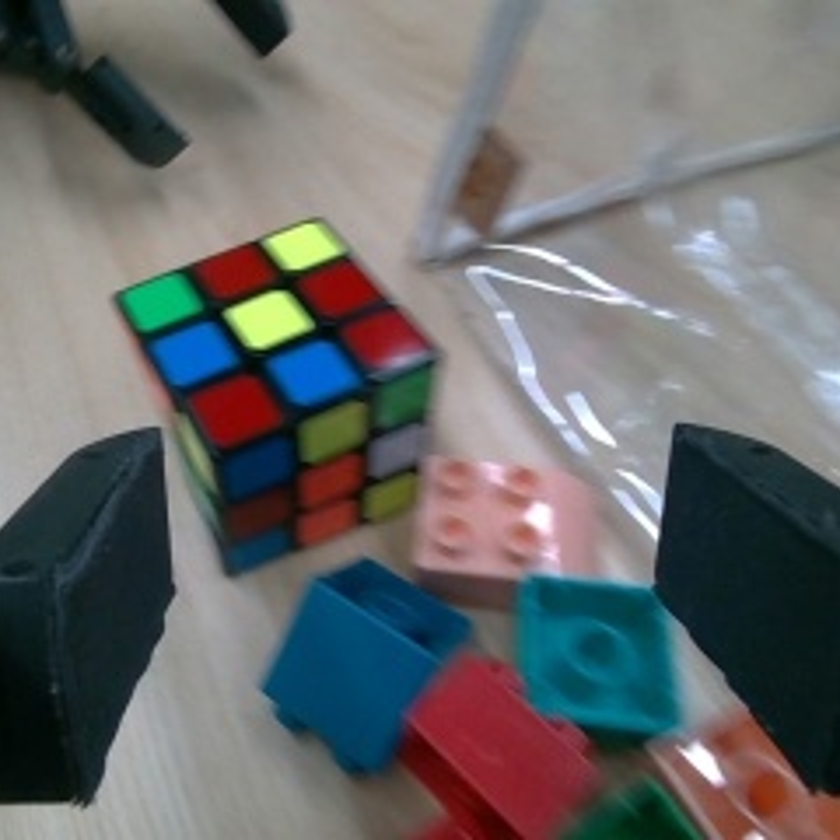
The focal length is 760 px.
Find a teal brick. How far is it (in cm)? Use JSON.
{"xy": [596, 649], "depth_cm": 16.4}
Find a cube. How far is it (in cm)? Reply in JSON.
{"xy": [285, 383], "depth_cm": 16.0}
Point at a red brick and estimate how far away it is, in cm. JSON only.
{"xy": [495, 743], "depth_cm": 14.0}
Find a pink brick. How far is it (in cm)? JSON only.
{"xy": [484, 519], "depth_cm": 18.2}
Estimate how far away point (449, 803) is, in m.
0.147
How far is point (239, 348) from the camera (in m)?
0.166
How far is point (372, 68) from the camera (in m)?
0.346
